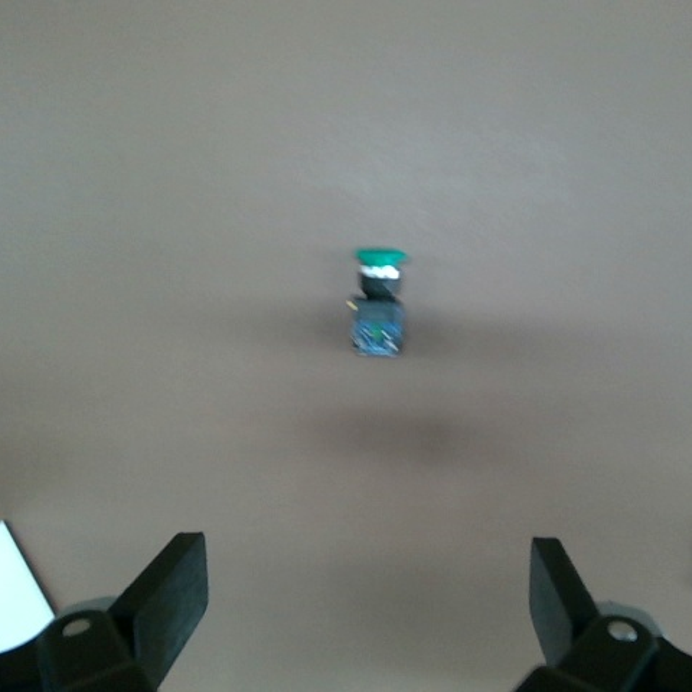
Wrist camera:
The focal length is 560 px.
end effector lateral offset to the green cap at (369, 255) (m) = left by 0.016
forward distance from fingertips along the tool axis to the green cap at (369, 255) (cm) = 25.8
